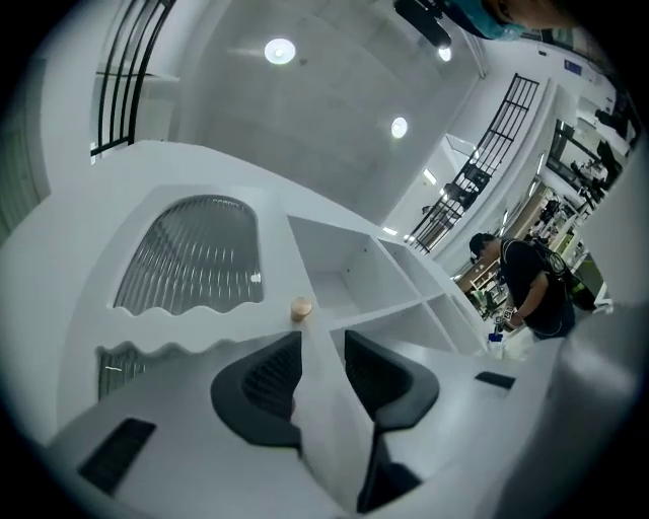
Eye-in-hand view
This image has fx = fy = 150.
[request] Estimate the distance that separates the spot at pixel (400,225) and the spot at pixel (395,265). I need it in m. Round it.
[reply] approx. 5.8 m
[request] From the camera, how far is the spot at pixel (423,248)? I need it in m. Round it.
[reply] approx. 4.2 m
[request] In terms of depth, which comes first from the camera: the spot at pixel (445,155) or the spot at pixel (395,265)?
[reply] the spot at pixel (395,265)
